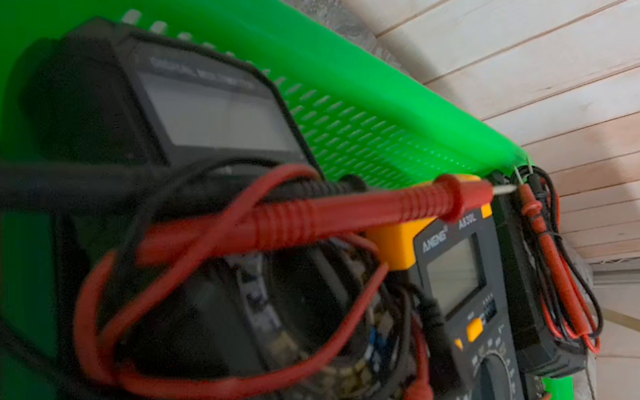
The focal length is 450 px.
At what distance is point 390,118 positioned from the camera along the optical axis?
206 mm

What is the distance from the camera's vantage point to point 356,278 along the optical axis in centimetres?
10.0

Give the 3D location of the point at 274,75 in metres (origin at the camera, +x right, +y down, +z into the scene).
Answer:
(-0.015, -0.042, 0.170)

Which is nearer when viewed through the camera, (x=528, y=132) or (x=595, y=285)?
(x=528, y=132)

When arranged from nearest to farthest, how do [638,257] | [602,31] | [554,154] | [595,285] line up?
[602,31], [554,154], [638,257], [595,285]

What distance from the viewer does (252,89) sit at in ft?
0.424

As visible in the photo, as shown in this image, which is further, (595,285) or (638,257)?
(595,285)

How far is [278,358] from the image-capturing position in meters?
0.082

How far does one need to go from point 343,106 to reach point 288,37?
41 millimetres

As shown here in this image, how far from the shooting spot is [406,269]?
0.137 m

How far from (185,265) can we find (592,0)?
345mm

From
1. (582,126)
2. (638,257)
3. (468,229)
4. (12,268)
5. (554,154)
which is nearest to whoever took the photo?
(12,268)

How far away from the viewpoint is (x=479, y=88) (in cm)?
40.3

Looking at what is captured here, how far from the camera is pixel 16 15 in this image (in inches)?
4.95

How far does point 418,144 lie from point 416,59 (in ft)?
0.599

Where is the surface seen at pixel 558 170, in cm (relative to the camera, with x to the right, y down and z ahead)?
(28.9, -3.3, 49.6)

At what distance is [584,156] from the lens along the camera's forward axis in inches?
18.20

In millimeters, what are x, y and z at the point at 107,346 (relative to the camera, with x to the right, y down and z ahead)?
(-33, 22, 82)

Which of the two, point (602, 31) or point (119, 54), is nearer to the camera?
point (119, 54)

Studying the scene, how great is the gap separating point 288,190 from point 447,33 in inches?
12.16

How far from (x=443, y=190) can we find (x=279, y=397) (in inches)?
2.17

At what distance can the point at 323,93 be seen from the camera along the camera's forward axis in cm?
18.1

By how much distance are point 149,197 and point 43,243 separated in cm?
4.7
